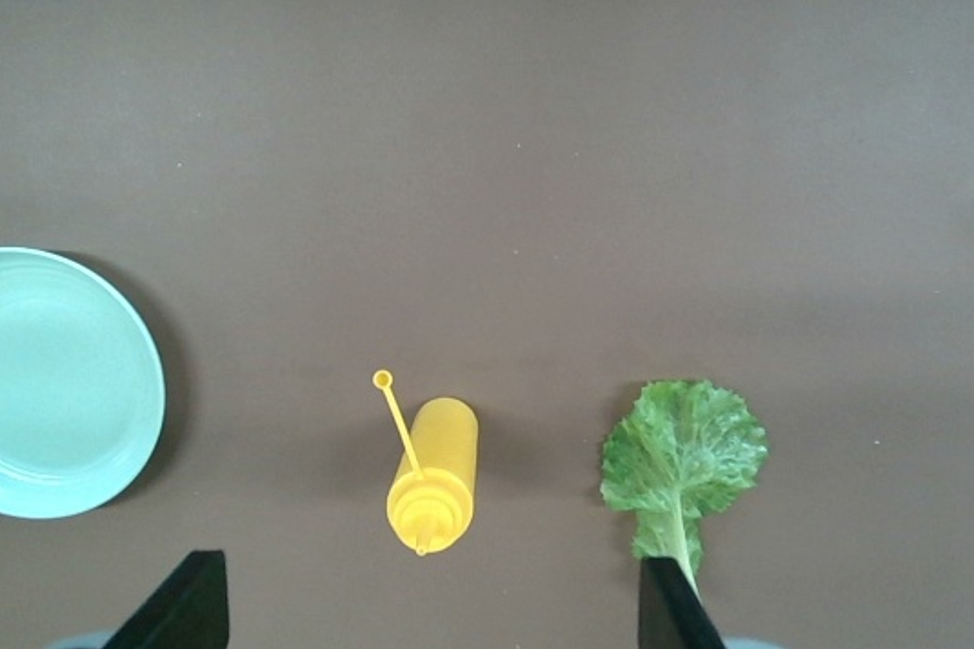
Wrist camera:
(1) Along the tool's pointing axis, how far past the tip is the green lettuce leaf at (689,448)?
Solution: 33.2 centimetres
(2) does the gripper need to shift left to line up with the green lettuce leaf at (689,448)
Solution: nope
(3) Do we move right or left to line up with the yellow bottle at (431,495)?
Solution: left
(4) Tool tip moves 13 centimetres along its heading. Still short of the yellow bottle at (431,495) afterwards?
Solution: yep
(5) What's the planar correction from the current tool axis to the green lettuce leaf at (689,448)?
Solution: right by 16.0 centimetres, down by 7.4 centimetres
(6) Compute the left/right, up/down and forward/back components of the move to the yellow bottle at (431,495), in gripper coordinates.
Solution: left by 1.6 centimetres, down by 6.0 centimetres, forward by 20.5 centimetres
